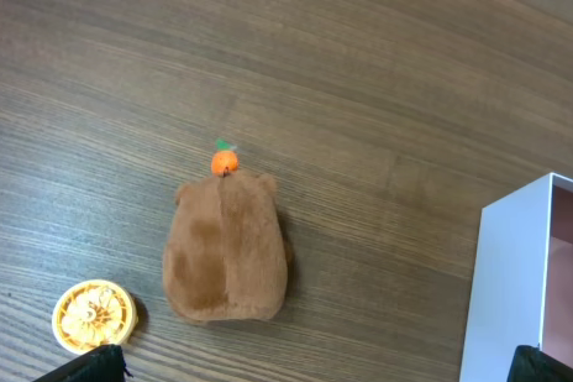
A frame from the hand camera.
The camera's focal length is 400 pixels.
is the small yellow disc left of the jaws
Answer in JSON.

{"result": true}

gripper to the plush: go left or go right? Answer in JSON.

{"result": "left"}

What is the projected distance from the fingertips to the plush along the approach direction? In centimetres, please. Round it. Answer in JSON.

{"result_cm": 15}

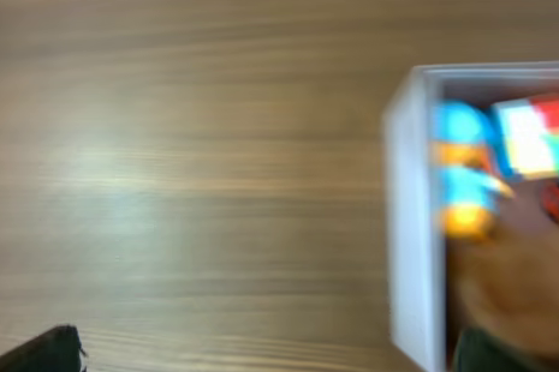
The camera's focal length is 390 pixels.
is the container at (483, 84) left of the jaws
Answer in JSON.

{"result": false}

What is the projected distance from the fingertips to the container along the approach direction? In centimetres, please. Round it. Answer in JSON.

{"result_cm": 20}

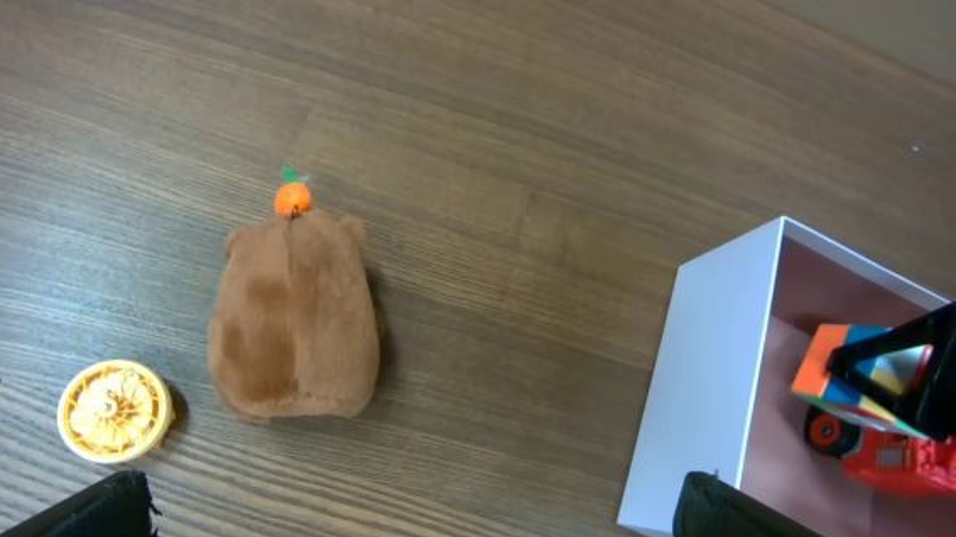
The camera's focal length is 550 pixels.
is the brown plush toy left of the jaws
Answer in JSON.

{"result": true}

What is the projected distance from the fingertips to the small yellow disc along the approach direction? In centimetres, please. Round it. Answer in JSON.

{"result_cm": 15}

